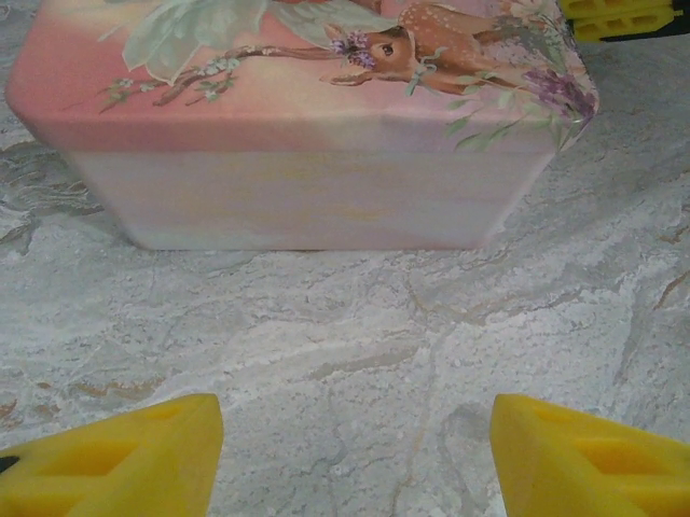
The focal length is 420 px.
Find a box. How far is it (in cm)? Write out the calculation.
Location: (226, 124)
Edges: (25, 124), (587, 124)
Span in pixels = 587 - 25 = 562 px
Actual span ~ 16.5 cm
Depth = focal length * actual span / span in pixels = 420 * 16.5 / 562 = 12.3 cm
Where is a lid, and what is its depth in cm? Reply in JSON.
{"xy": [317, 75], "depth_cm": 12.7}
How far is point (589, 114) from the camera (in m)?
0.128
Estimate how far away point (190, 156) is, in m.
0.133
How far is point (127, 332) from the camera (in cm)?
17.5
